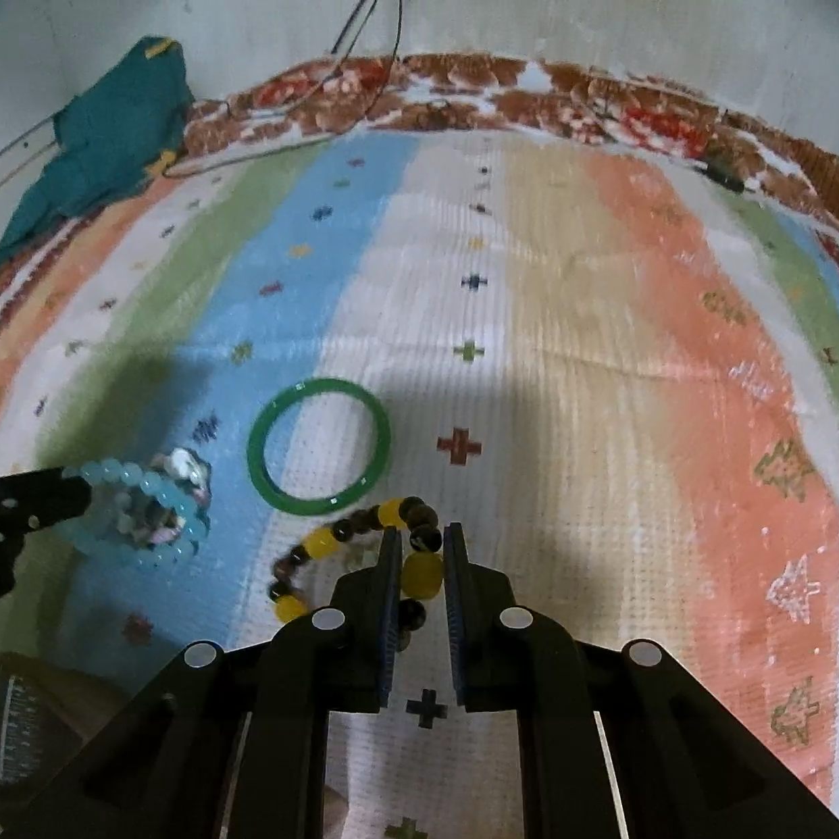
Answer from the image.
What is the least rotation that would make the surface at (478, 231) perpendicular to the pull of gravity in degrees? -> 0
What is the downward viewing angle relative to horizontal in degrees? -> 56
